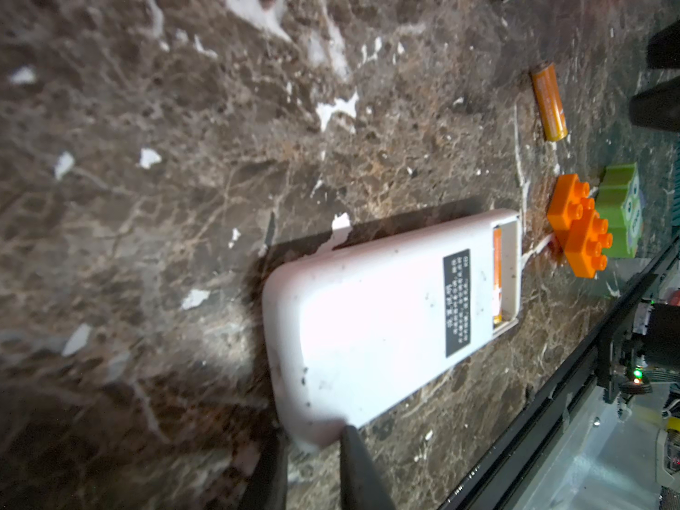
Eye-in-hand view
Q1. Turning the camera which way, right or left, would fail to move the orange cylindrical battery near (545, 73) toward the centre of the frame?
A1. left

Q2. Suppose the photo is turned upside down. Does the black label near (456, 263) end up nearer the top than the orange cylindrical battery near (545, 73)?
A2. yes

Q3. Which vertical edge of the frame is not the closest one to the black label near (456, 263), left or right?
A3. left

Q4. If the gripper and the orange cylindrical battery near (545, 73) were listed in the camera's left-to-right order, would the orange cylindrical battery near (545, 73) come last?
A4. yes

